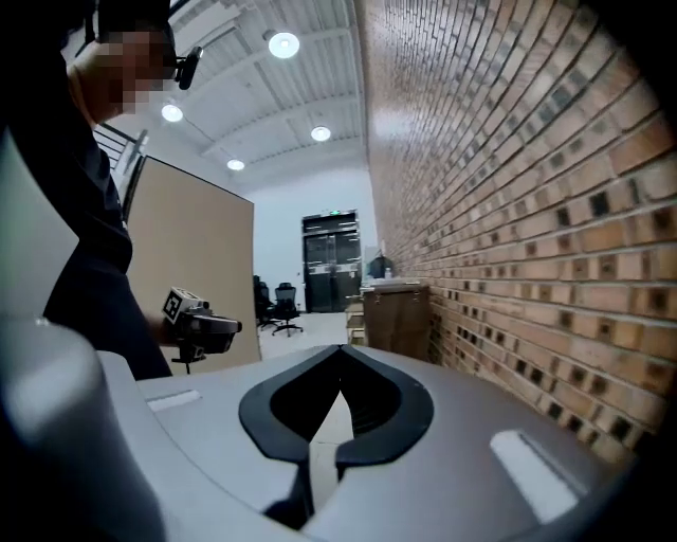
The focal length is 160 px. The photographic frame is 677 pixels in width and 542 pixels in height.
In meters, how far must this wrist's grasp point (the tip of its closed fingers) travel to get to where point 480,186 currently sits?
0.758

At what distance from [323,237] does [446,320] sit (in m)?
4.778

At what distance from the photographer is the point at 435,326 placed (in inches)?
39.62

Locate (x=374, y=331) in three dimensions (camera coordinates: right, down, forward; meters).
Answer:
(0.212, 0.401, 0.932)

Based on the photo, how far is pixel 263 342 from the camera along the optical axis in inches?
109.86

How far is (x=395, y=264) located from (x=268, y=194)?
17.854 ft

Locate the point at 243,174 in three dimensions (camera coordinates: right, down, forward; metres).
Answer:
(-4.136, -3.968, 5.650)

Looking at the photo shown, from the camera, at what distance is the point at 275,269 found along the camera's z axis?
5384 millimetres

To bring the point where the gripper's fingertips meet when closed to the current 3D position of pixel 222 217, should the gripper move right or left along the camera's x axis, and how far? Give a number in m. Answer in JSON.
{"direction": "left", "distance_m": 0.823}

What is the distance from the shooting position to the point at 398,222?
6.452ft

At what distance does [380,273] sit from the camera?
7.662ft

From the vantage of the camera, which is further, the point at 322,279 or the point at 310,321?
the point at 322,279

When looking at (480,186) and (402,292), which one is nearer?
(480,186)

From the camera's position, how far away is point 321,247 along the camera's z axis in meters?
5.282

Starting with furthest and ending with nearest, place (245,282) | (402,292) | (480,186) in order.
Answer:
(245,282) → (402,292) → (480,186)

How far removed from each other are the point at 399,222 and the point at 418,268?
0.788 meters

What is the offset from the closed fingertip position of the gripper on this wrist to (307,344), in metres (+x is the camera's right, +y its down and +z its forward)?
(-0.591, 1.342, 2.562)

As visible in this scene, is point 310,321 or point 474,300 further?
point 310,321

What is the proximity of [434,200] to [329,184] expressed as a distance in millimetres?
4971

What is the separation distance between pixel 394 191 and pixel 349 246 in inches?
125.16

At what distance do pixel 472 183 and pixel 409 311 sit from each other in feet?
2.398

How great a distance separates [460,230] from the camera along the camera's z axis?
668 millimetres

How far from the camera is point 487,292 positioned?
1.643 feet

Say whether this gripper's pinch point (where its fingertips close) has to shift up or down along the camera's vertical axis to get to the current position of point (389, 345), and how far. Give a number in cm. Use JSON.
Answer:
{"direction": "down", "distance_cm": 42.3}

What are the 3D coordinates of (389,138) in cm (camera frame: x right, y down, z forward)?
(62.1, -162.7, 164.8)

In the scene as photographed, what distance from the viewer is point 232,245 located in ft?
3.368

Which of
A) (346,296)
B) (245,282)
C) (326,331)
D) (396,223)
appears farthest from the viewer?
(346,296)
